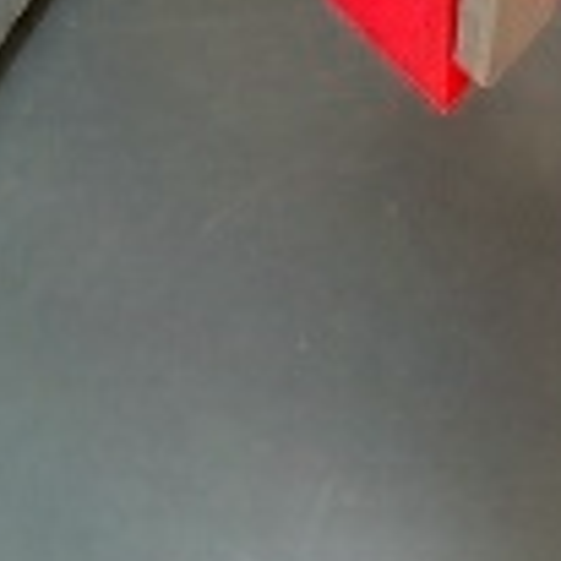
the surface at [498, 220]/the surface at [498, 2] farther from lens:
surface at [498, 220]
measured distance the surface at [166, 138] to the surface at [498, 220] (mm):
99
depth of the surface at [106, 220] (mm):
249
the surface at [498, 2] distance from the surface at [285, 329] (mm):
111
